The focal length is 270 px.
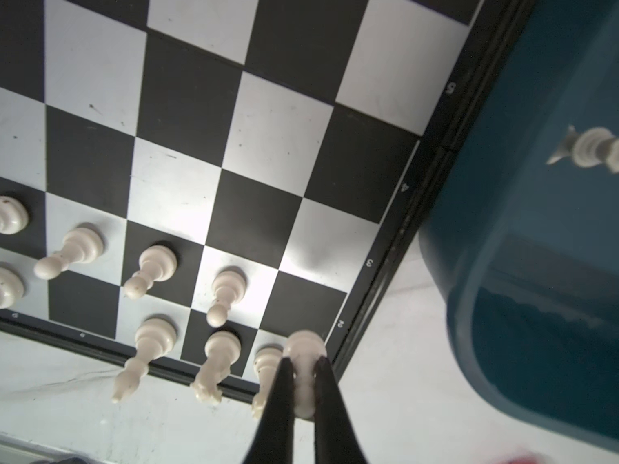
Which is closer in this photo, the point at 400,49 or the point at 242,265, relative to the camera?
the point at 400,49

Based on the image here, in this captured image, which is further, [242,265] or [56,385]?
[56,385]

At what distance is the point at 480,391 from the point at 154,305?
142mm

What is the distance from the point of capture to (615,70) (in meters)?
0.111

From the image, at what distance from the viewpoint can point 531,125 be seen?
0.065 metres

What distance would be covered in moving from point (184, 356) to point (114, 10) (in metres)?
0.150

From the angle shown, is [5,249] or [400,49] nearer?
[400,49]

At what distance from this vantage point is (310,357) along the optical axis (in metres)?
0.093

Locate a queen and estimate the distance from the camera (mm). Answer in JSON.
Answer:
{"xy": [598, 149], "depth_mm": 94}

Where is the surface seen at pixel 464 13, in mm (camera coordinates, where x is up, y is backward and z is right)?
(70, -91, 53)

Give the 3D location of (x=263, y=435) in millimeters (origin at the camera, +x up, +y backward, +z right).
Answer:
(-43, -65, -11)

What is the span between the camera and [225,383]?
0.526 ft

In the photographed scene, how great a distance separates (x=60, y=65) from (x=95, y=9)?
24 mm

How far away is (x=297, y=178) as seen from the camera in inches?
4.44

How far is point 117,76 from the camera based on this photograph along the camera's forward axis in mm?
98

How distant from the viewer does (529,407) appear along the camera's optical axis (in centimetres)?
9.7

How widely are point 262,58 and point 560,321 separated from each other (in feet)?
0.630

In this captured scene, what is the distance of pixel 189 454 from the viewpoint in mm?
219
